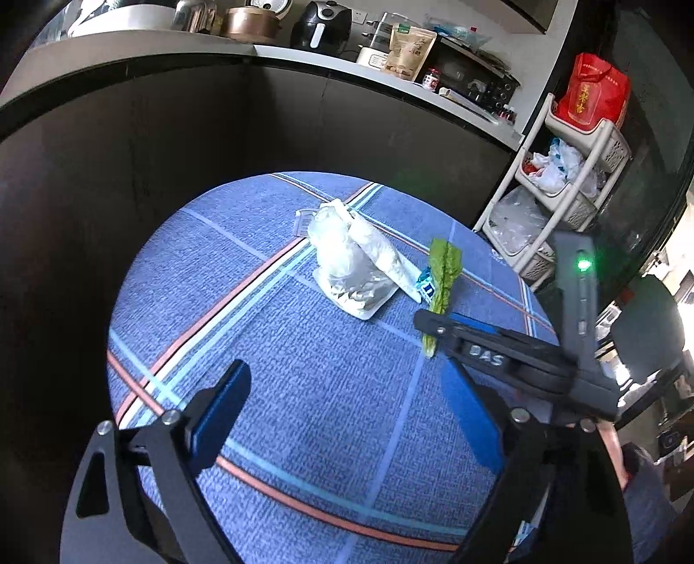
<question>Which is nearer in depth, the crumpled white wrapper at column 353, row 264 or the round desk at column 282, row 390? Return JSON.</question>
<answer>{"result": "round desk"}</answer>
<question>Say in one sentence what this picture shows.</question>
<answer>A gripper is at a green leafy item over a table with a blue checked cloth, next to a white plastic bundle, with a kitchen counter behind.</answer>
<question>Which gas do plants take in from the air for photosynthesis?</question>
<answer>Carbon dioxide</answer>
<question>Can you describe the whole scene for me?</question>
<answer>A round table covered with a blue checked cloth stands in what looks like a kitchen, with a white plastic bundle and a green leafy item on it. A dark hand-held gripper with a green light is in view, and the jaws of the camera's own gripper show at the bottom. Behind the table are a counter with appliances and containers, and a white rack holding bags.</answer>
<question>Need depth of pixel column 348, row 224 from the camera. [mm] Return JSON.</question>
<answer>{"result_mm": 236}</answer>
